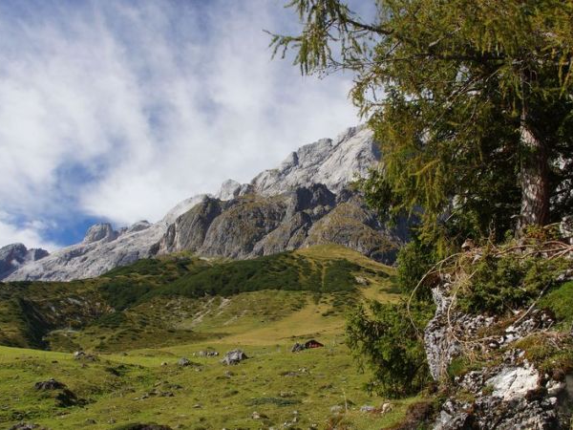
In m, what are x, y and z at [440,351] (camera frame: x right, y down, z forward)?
(3.21, 2.86, 10.08)

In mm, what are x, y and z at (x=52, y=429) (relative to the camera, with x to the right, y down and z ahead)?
(-14162, 12951, 27307)

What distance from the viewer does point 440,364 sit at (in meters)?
9.80

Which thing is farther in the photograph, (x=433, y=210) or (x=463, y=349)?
(x=433, y=210)

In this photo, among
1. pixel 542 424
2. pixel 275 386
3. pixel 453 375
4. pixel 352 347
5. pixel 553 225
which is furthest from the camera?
pixel 275 386

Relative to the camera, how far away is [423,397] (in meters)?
10.5

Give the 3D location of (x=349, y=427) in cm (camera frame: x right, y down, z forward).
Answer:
(194, 669, 1491)

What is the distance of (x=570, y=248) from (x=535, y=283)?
144cm

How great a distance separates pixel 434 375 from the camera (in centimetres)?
1017

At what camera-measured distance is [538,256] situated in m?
10.4

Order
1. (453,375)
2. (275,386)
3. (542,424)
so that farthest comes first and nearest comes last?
(275,386)
(453,375)
(542,424)

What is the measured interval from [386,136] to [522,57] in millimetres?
3317

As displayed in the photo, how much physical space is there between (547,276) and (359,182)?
8.71 metres

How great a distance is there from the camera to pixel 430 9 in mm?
10745

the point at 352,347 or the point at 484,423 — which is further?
the point at 352,347

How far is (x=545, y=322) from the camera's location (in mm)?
8595

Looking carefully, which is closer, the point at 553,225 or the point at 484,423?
the point at 484,423

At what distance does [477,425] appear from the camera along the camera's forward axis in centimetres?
797

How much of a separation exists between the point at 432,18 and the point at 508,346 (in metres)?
7.15

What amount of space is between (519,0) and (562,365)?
6941 millimetres

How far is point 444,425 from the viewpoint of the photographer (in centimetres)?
834

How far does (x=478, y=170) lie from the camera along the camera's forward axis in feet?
43.2

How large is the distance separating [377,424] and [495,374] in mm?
5977
